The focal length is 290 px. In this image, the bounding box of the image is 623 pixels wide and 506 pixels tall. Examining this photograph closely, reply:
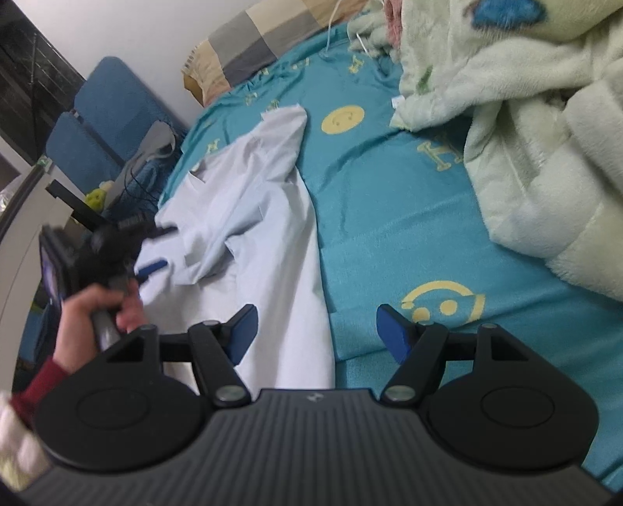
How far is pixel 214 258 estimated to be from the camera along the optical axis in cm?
32.9

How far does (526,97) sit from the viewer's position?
0.465 ft

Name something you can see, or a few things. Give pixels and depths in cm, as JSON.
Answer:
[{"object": "teal bedsheet", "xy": [389, 218], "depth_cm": 26.6}]

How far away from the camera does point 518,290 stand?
0.16 m

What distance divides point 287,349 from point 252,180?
0.24 metres

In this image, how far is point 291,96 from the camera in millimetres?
544

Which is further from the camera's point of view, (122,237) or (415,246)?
(122,237)

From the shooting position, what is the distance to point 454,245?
0.716ft

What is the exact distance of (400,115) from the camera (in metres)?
0.32

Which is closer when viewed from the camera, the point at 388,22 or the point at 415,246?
the point at 415,246

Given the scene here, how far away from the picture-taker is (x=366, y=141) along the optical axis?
13.29 inches

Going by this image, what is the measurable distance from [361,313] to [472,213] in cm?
13.1

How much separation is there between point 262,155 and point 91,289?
0.29 m

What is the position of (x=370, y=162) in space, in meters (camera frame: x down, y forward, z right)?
(-0.093, 0.323, 0.062)

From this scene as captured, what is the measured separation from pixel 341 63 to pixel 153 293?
1.883 feet

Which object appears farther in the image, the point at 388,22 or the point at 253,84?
the point at 253,84

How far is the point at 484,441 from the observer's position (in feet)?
0.13

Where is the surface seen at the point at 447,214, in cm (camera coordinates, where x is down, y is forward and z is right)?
(-2.5, 23.6, 11.5)
